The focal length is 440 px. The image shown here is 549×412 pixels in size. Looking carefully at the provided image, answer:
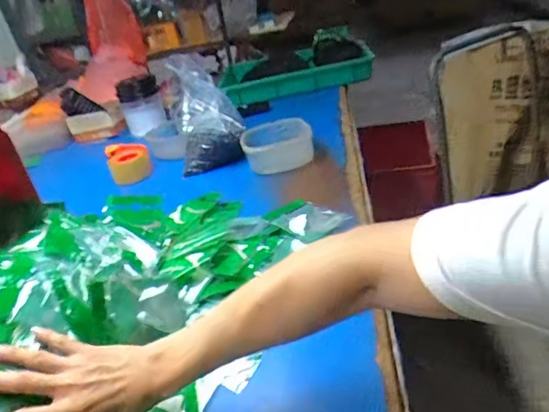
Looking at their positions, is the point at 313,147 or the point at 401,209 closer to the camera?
the point at 313,147

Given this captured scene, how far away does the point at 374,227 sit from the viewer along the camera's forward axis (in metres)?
0.389

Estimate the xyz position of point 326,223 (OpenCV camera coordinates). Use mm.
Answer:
(91, 30, 785)

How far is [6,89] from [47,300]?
1.489 meters

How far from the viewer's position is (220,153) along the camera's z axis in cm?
108.0

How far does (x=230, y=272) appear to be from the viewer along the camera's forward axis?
67.3cm

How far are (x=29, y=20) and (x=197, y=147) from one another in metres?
1.390

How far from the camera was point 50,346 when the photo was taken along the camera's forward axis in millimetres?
470

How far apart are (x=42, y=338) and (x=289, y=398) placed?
0.275 metres

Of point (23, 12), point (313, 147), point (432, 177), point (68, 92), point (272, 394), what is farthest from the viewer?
point (23, 12)

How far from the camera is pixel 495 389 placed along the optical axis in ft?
3.884

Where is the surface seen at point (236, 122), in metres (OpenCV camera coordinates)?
(-0.099, -0.218, 1.154)

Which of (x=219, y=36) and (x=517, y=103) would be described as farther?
(x=219, y=36)

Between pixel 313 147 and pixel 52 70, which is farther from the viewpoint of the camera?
pixel 52 70

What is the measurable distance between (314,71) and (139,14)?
112.2 centimetres

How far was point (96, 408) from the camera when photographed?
423 mm

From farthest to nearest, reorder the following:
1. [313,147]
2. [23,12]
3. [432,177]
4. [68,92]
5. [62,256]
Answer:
[23,12] → [432,177] → [68,92] → [313,147] → [62,256]

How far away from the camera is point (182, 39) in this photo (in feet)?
7.348

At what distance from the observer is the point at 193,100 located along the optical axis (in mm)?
1221

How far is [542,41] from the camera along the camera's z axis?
156.0 cm

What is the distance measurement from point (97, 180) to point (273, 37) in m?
1.056

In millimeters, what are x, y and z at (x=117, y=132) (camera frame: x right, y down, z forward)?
(-583, -274, 1628)

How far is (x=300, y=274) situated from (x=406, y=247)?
0.306 feet
